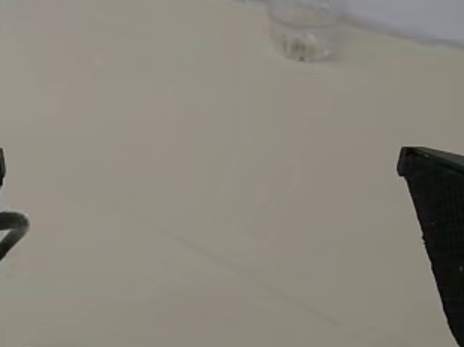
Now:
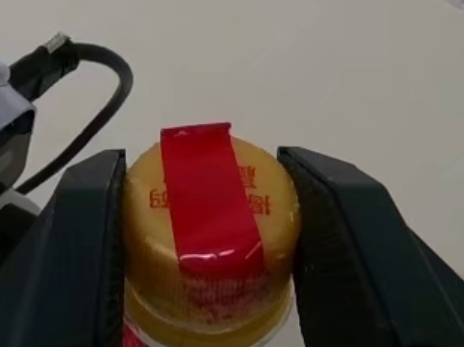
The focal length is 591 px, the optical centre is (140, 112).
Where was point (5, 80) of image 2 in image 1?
moved
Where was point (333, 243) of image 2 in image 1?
on the gripper
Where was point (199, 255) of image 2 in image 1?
out of view
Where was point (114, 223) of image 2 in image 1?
on the gripper
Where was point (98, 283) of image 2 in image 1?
on the gripper
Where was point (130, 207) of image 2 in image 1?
on the gripper
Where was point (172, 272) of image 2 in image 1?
out of view
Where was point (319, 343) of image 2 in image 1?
on the gripper
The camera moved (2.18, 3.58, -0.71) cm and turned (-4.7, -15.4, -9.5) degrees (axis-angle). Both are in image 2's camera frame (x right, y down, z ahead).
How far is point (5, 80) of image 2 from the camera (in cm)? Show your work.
In image 1: it moved, so can't triangulate
Depth by eye ≈ 15.6 cm
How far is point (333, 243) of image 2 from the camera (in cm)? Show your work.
In image 1: it moves with the camera, so can't triangulate
Depth by eye ≈ 7.5 cm
